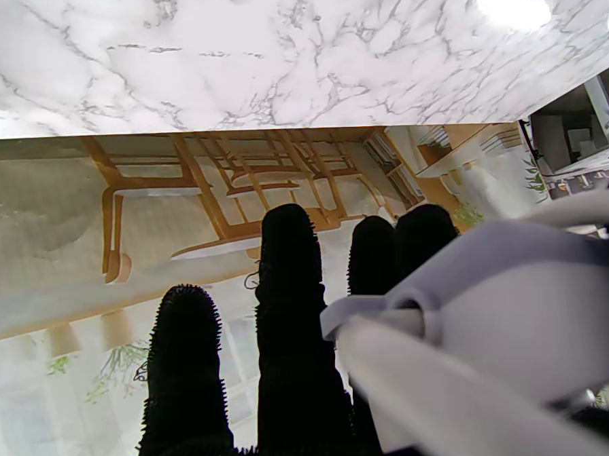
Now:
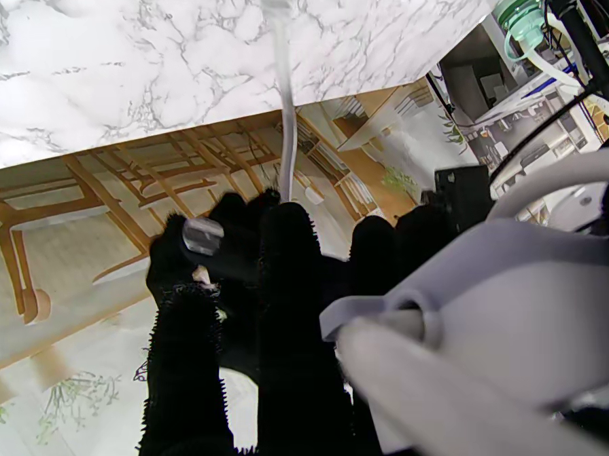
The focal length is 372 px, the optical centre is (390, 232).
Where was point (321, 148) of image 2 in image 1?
[401, 171]
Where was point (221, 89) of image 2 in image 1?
[338, 97]
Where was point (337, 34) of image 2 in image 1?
[460, 62]
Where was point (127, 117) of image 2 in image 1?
[247, 108]
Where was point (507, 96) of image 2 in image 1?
[594, 153]
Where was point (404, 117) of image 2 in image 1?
[487, 155]
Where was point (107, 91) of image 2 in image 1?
[239, 80]
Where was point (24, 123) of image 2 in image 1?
[160, 96]
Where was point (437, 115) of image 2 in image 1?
[522, 159]
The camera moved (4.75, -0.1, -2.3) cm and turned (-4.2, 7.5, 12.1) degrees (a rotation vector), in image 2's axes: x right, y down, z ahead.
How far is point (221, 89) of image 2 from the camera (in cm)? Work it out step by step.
Match in image 1: (338, 97)
Lens distortion: small
With the camera's turn undone = (338, 97) rotated by (4.2, -7.5, -12.1) degrees = (253, 81)
Parallax in x = 253 - 221 = 32 px
Pixels from centre = 253 - 390 = -137 px
Depth = (focal length * move right - pixels from centre * move ahead) / parallax = (372 * 4.75 - (-137) * (-2.3)) / 32 = (1767 - 315.1) / 32 = 1451.9 / 32 = 45.4 cm
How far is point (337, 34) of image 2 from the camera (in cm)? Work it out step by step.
Match in image 1: (460, 62)
Lens distortion: small
With the camera's turn undone = (460, 62) rotated by (4.2, -7.5, -12.1) degrees = (372, 24)
Parallax in x = 372 - 337 = 35 px
Pixels from centre = 372 - 390 = -18 px
Depth = (focal length * move right - pixels from centre * move ahead) / parallax = (372 * 4.75 - (-18) * (-2.3)) / 35 = (1767 - 41.4) / 35 = 1725.6 / 35 = 49.3 cm
